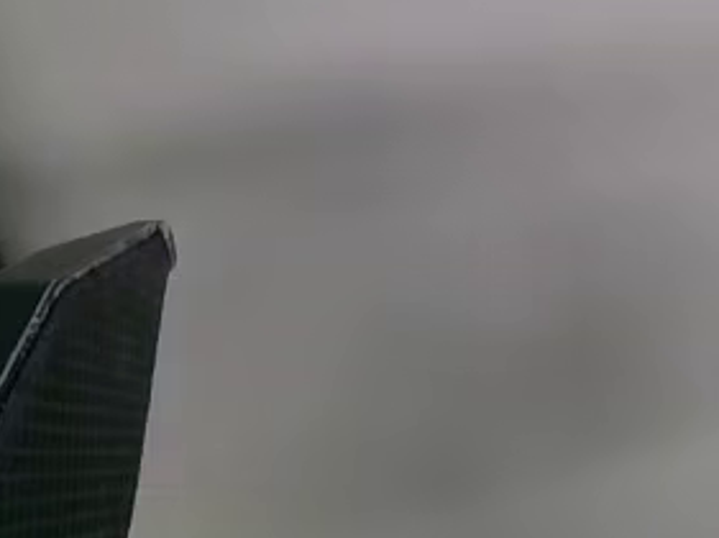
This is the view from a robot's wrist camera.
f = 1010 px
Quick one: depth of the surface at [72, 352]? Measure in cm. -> I'd estimate 7.5 centimeters.
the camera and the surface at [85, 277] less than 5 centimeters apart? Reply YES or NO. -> NO
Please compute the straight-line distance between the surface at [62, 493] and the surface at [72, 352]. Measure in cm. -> Around 1.0 centimeters, point to point.
